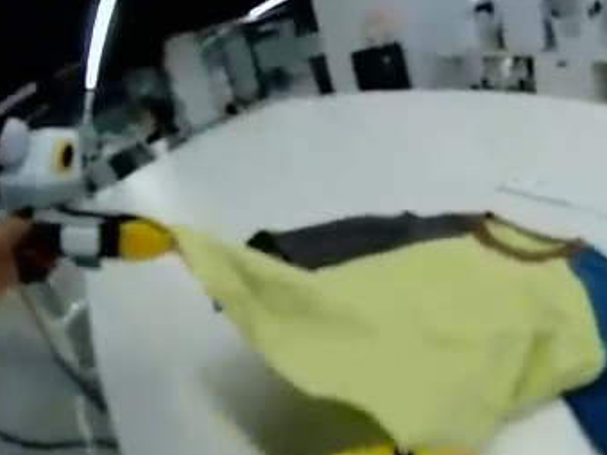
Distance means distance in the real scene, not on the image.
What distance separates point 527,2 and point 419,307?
7.470 feet

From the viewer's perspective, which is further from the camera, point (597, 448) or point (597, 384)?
point (597, 384)

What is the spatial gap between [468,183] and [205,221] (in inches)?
18.78

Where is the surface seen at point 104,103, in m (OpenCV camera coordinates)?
(-3.022, -1.852, 4.806)

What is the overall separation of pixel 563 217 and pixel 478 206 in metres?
0.114

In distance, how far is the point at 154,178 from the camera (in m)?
1.261

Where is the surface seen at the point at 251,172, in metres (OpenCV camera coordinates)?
(-0.126, -0.130, 0.888)

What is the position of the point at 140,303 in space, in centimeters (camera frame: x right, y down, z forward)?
(-25.2, 10.6, 52.6)

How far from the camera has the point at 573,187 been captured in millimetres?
429

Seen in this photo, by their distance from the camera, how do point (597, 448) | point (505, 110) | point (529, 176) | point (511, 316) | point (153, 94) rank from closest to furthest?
point (597, 448), point (511, 316), point (529, 176), point (505, 110), point (153, 94)

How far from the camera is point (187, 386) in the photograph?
1.140 feet

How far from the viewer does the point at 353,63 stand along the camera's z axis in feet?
8.281

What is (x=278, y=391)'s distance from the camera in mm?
306

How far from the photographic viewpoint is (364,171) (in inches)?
26.72

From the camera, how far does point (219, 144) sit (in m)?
1.357

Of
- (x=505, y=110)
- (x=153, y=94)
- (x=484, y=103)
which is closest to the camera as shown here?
(x=505, y=110)

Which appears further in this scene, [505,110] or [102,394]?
[505,110]

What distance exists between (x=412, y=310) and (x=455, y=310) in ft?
0.128

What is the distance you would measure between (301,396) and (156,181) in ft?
3.519

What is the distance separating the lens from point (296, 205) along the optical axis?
63.7cm

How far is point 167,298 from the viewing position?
0.511 metres

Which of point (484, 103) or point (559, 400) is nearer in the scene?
point (559, 400)

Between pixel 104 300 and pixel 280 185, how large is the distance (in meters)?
0.397
